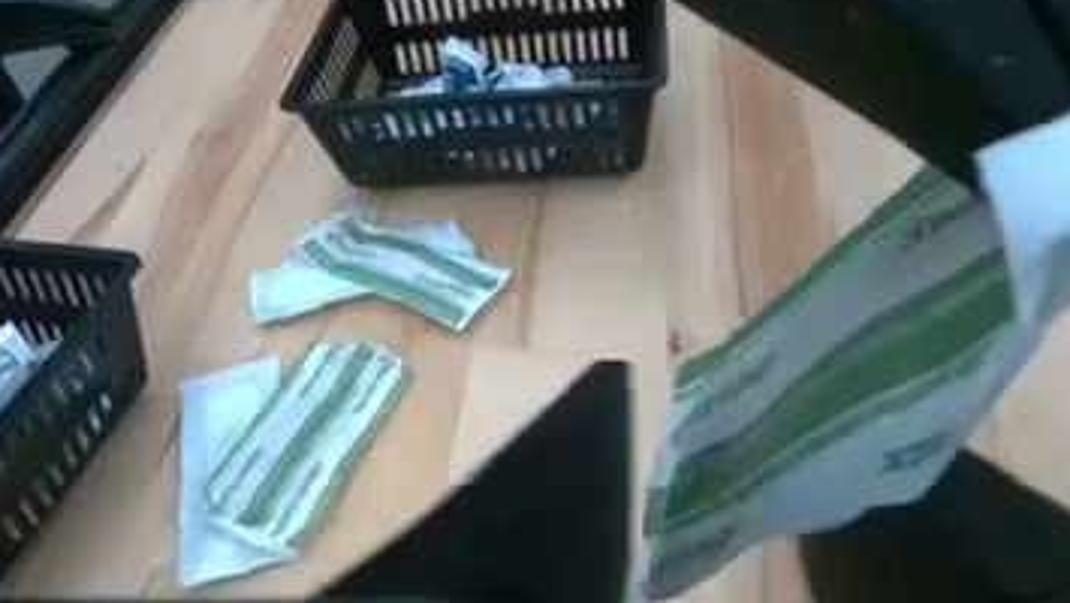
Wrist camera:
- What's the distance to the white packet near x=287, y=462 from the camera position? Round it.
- Depth: 32 cm.
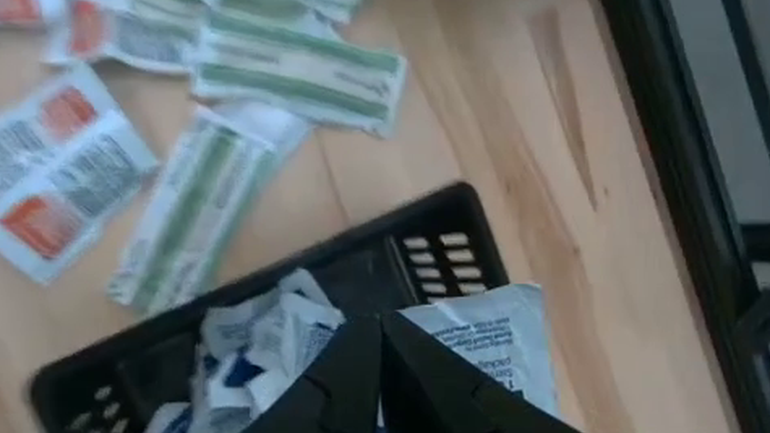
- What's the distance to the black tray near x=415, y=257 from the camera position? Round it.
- Depth: 23 cm.
